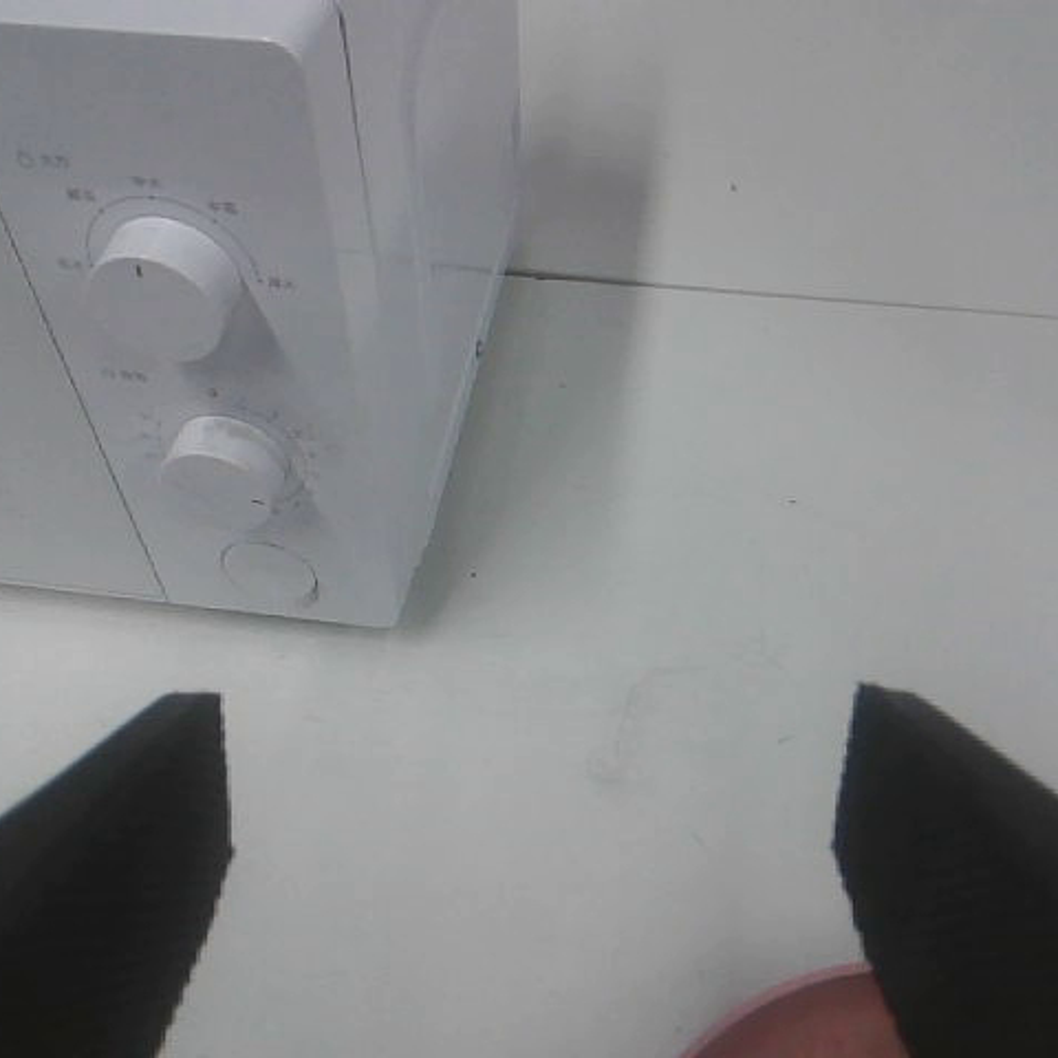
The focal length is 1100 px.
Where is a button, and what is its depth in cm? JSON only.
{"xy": [267, 574], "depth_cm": 40.6}
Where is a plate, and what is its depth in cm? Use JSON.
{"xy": [799, 1023], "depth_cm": 32.8}
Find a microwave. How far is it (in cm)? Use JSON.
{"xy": [391, 245], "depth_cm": 34.6}
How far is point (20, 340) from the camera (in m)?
0.34
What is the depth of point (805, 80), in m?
0.72
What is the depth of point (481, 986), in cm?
34.9
